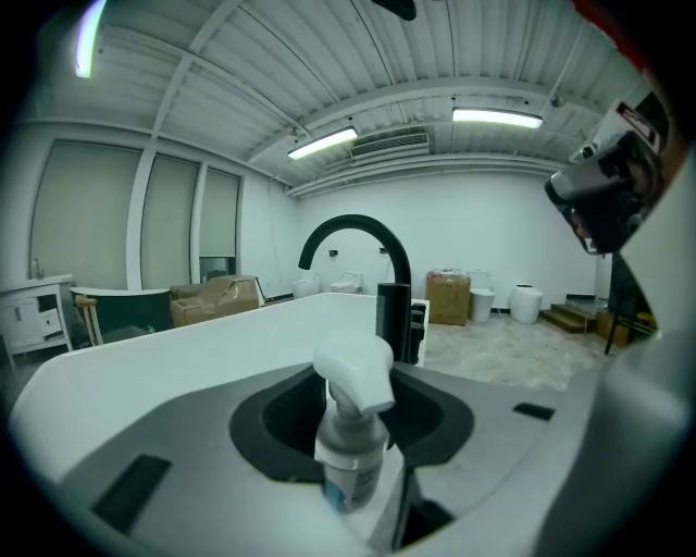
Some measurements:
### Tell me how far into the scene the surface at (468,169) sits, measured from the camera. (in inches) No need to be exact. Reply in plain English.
The surface at (468,169) sits 87 in from the camera.

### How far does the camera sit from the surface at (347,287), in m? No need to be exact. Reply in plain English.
The range from the camera to the surface at (347,287) is 2.83 m.

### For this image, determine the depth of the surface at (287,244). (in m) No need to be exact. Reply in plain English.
The camera sees the surface at (287,244) at a depth of 3.73 m.

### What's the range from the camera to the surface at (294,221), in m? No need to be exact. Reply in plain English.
Looking through the camera, the surface at (294,221) is about 3.86 m away.

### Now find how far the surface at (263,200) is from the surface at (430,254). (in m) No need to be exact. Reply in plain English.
As the crow flies, the surface at (430,254) to the surface at (263,200) is 3.51 m.

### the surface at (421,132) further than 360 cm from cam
no

